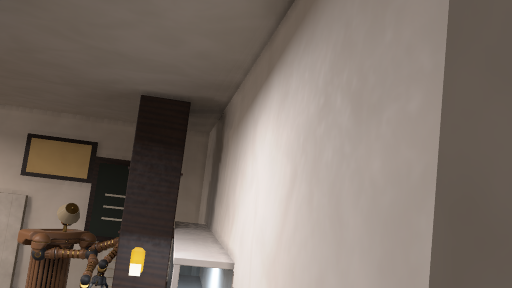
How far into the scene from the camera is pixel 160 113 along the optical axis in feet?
11.56

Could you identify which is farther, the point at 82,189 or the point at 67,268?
the point at 82,189

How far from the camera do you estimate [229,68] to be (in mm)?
2545

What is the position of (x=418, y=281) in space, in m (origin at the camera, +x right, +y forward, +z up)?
(0.211, 0.573, -0.179)

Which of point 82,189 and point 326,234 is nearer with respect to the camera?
point 326,234

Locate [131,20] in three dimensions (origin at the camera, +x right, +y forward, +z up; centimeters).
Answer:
(-55.5, 196.7, 55.1)

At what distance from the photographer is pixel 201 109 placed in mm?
3976

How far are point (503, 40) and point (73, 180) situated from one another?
17.395 feet

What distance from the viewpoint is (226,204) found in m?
2.77

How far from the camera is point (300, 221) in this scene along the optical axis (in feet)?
3.72

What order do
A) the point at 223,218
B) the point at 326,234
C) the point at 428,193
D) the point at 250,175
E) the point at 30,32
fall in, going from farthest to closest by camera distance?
the point at 223,218 > the point at 30,32 > the point at 250,175 > the point at 326,234 > the point at 428,193

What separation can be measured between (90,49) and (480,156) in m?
2.35

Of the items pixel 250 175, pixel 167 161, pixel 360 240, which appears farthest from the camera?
pixel 167 161

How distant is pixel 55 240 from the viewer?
4056 mm

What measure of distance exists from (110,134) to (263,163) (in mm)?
4068

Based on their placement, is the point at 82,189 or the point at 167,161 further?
the point at 82,189

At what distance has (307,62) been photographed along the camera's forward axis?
1.28m

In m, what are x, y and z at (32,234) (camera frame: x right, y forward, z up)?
(-2.002, 3.949, -0.810)

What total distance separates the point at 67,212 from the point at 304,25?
341.0 cm

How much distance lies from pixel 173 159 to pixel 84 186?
2281 mm

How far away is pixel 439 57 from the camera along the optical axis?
596 mm

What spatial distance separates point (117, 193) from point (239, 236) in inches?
141.13

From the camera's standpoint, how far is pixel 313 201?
3.444 ft
